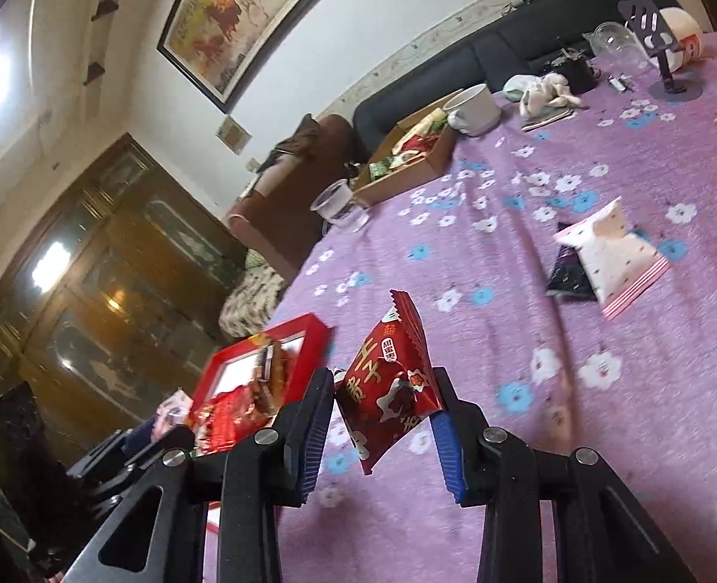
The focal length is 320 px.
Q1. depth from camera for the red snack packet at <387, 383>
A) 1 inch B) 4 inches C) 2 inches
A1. B

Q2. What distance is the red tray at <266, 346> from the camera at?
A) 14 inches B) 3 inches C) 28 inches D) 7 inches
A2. A

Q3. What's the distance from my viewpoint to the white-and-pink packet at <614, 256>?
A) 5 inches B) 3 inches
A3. A

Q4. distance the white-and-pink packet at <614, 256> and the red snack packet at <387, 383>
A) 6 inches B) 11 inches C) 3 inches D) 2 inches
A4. A

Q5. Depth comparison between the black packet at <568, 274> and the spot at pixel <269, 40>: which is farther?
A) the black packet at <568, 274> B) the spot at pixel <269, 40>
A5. B

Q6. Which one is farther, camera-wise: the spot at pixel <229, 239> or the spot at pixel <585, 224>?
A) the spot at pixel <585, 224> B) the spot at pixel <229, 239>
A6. B

